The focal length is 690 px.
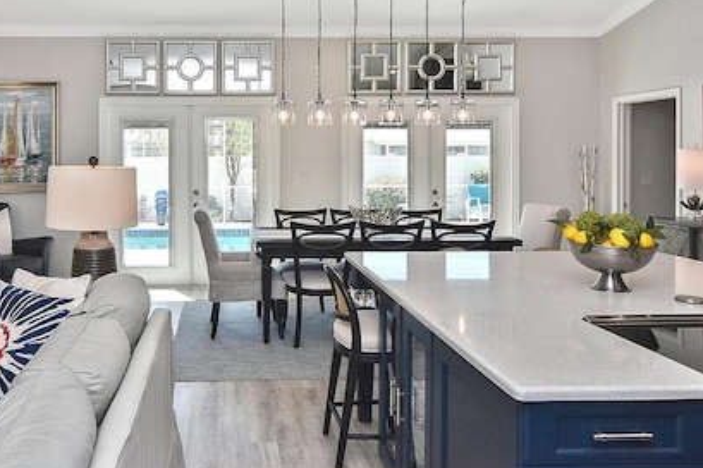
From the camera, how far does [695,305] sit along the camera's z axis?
2.42 m

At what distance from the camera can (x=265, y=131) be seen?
7.36m

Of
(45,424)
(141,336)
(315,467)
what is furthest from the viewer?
(315,467)

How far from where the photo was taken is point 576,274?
3.05m

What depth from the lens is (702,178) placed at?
5675mm

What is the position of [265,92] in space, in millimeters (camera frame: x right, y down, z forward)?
(-928, -1527, 7318)

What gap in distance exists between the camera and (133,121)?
7191 millimetres

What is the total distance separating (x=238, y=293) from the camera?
5348 millimetres

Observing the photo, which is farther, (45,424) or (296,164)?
(296,164)

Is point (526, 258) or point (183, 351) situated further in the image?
point (183, 351)

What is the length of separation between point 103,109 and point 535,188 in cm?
477

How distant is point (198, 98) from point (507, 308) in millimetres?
5625

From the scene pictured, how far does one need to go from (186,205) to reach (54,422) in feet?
20.4

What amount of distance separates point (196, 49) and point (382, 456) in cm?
543

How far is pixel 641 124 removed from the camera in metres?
7.67

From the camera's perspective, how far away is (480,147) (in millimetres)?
7756

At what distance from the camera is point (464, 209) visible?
7.76m

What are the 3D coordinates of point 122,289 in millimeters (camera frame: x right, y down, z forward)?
(-864, 211, 2563)

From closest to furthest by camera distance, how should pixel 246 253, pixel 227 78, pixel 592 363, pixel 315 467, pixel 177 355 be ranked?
pixel 592 363 → pixel 315 467 → pixel 177 355 → pixel 246 253 → pixel 227 78

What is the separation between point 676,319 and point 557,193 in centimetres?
582

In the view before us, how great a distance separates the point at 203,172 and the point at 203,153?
20 cm

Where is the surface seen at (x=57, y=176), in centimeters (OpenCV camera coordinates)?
(-133, -26, 301)

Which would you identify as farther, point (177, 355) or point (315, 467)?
point (177, 355)
